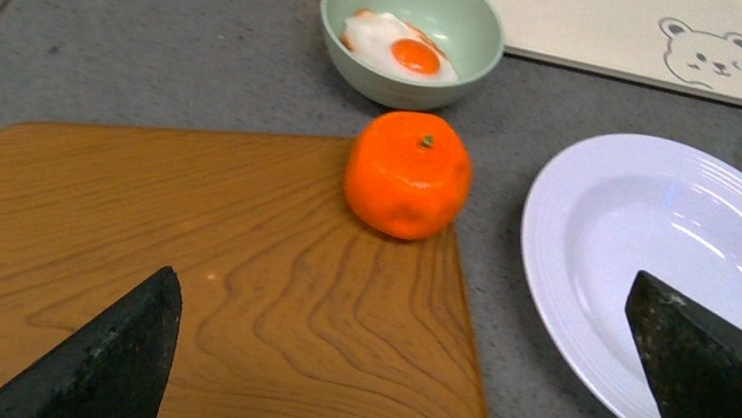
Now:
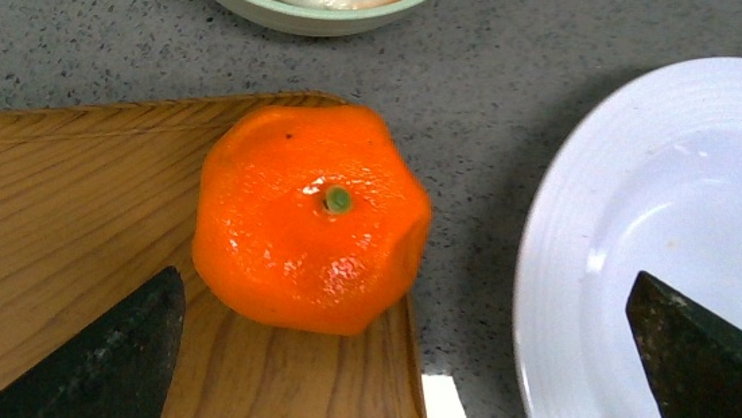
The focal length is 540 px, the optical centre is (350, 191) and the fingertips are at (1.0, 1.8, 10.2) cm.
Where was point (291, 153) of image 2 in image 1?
[404, 125]
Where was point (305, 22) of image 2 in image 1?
[403, 88]
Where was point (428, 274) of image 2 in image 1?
[469, 245]
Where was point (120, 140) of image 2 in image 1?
[299, 148]
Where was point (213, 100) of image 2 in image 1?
[346, 137]
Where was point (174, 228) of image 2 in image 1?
[324, 192]
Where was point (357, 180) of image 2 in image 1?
[437, 137]
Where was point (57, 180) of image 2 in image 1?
[264, 161]
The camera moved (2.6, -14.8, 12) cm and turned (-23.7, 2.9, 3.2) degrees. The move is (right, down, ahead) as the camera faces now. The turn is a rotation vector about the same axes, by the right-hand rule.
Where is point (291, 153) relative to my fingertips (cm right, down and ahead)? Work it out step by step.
Match in image 1: (404, 125)
Lens distortion: small
Corrected for the turn = (404, 125) rotated by (23.7, -2.9, -3.2) degrees = (371, -131)
Parallax in y = -131 − 153 = -284 px
Pixels from centre = -131 − 191 = -322 px
Depth = (focal length × move down − pixels from centre × move ahead) / parallax = (540 × (-14.8) − (-322) × 12) / (-284) = (-7992 − (-3864)) / (-284) = -4128 / (-284) = 14.5 cm
Right of the camera = (x − centre x) × depth / focal length = (291 − 350) × 14.5 / 540 = -1.6 cm
Down from the camera = (y − centre y) × depth / focal length = (153 − 191) × 14.5 / 540 = -1.0 cm
Offset = (right, down, depth) − fingertips = (-1.6, -1.0, 14.5) − (1.0, 1.8, 10.2) = (-2.6, -2.8, 4.3) cm
Between the fingers? no
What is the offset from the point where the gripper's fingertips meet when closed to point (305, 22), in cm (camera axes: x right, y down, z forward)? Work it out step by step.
Match in image 1: (403, 88)
Lens distortion: small
Corrected for the turn = (403, 88) rotated by (23.7, -2.9, -3.2) degrees = (369, -182)
Parallax in y = -182 − 22 = -204 px
Pixels from centre = -182 − 191 = -373 px
Depth = (focal length × move down − pixels from centre × move ahead) / parallax = (540 × (-14.8) − (-373) × 12) / (-204) = (-7992 − (-4476)) / (-204) = -3516 / (-204) = 17.2 cm
Right of the camera = (x − centre x) × depth / focal length = (305 − 350) × 17.2 / 540 = -1.4 cm
Down from the camera = (y − centre y) × depth / focal length = (22 − 191) × 17.2 / 540 = -5.4 cm
Offset = (right, down, depth) − fingertips = (-1.4, -5.4, 17.2) − (1.0, 1.8, 10.2) = (-2.4, -7.2, 7.0) cm
Between the fingers? no
